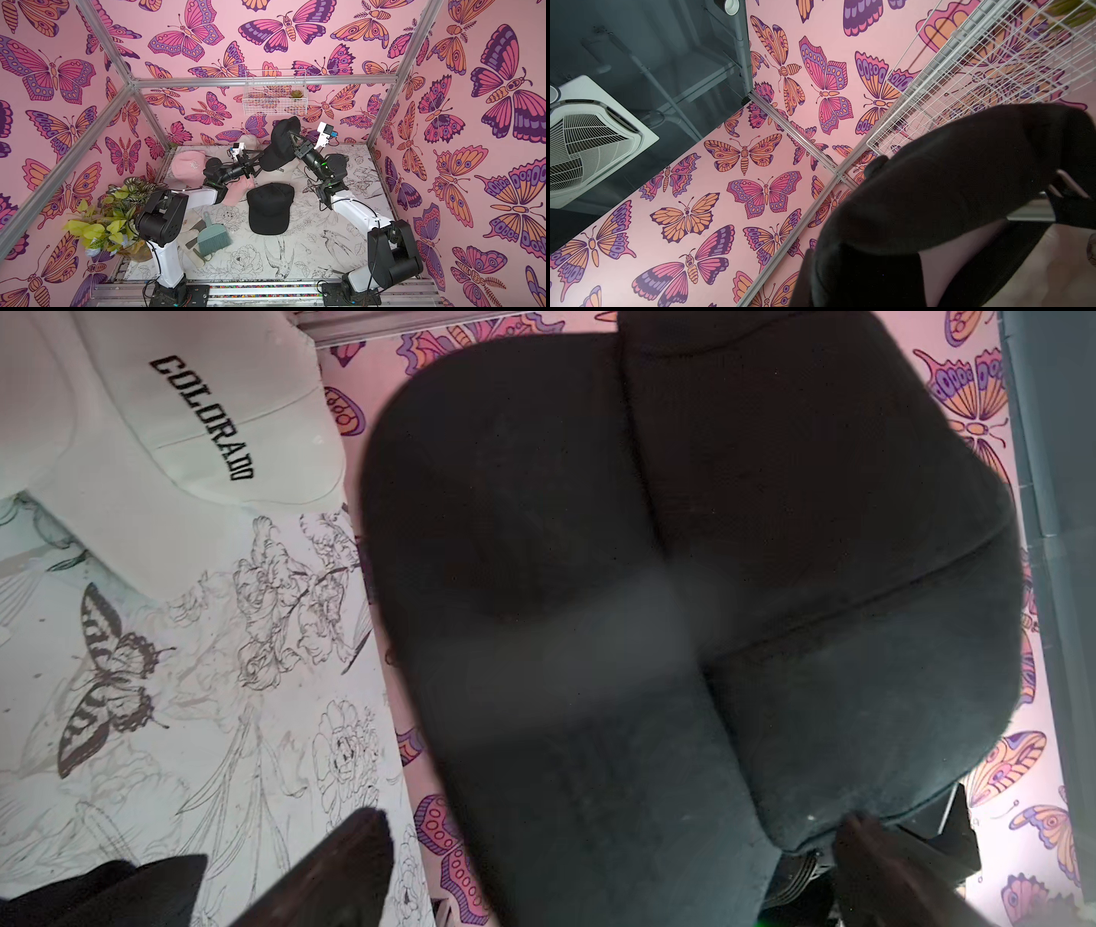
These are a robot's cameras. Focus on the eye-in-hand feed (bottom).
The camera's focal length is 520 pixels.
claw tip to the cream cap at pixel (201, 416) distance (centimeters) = 35
